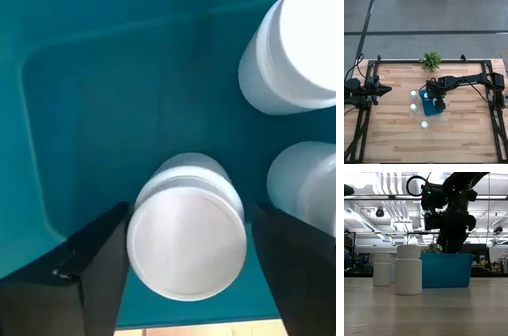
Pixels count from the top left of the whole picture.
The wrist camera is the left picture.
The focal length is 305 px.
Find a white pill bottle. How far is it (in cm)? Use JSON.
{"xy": [186, 237], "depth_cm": 8.8}
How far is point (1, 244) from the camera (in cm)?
13.6
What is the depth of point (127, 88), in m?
0.16
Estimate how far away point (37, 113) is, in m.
0.16
